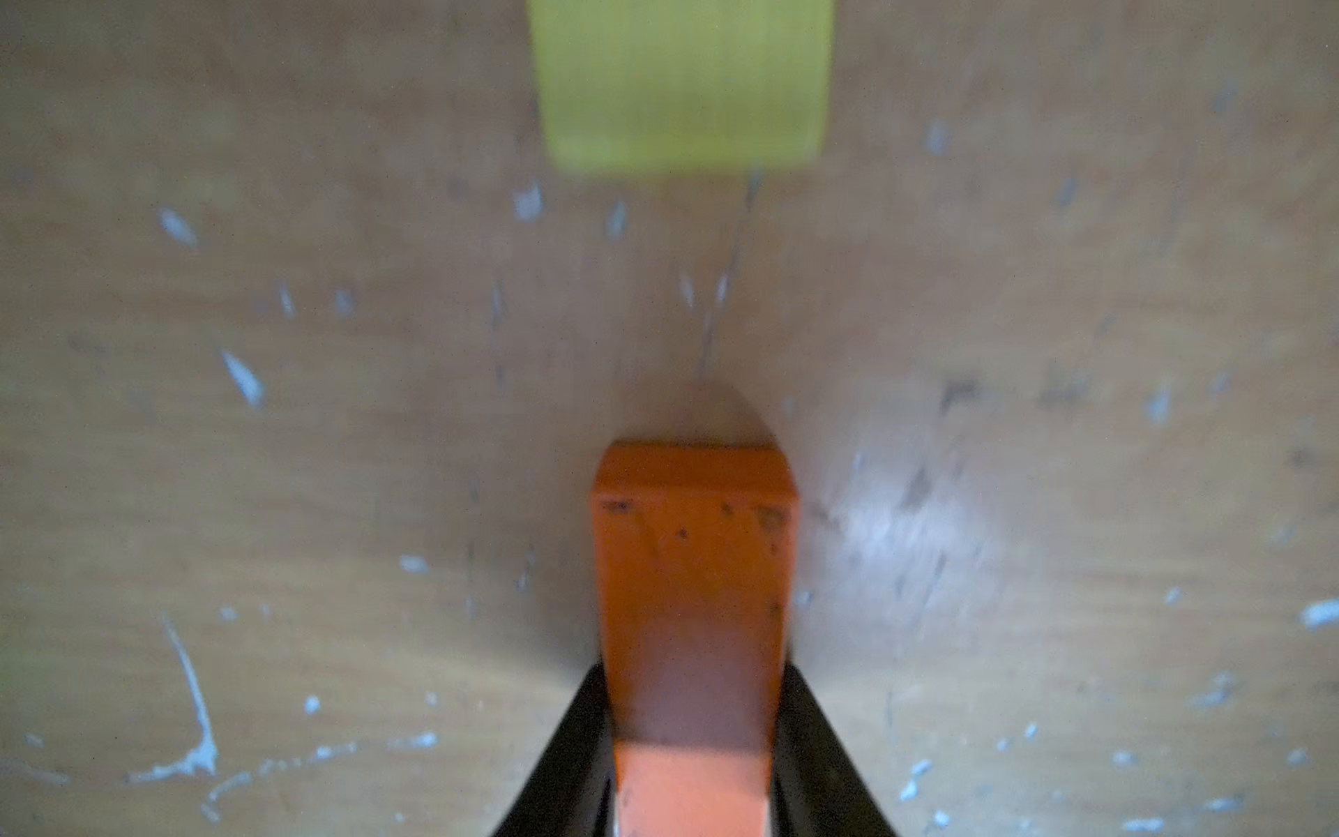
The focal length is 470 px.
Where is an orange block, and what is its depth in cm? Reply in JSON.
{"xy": [694, 513], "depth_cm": 6.6}
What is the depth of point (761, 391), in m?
0.071
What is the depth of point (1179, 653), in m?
0.090
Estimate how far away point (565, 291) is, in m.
0.066
